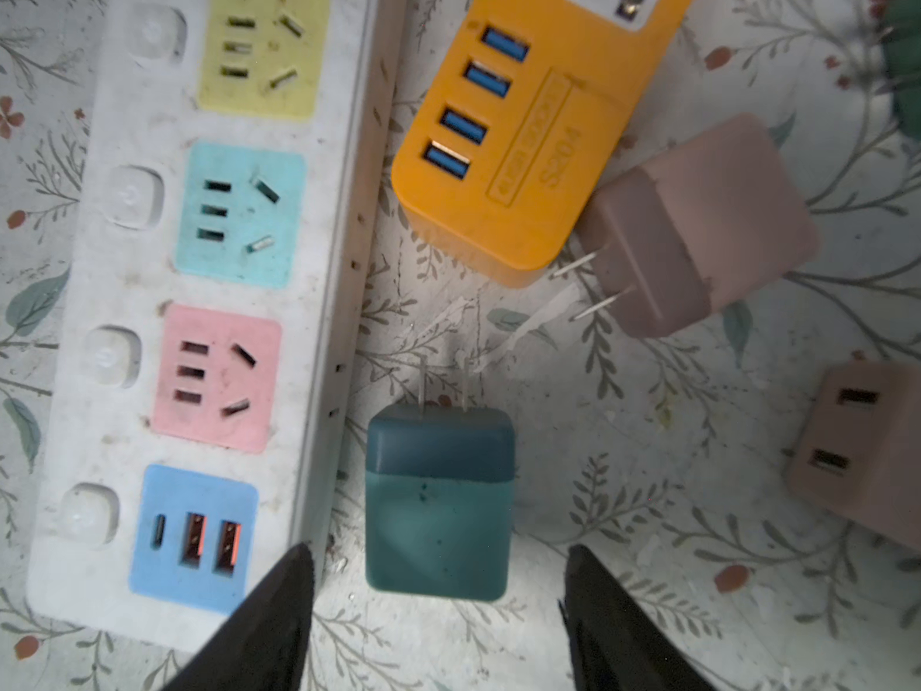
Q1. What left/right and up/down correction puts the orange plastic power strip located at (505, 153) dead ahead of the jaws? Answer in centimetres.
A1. right 1.5 and up 8.4

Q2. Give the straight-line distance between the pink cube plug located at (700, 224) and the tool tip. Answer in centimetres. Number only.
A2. 10.3

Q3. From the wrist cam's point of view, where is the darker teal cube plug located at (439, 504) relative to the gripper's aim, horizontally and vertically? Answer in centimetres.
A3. left 0.1 and up 0.4

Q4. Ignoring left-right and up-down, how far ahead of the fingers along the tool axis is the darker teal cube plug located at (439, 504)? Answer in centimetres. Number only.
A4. 1.5

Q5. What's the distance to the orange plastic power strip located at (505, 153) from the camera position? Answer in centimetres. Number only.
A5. 10.1

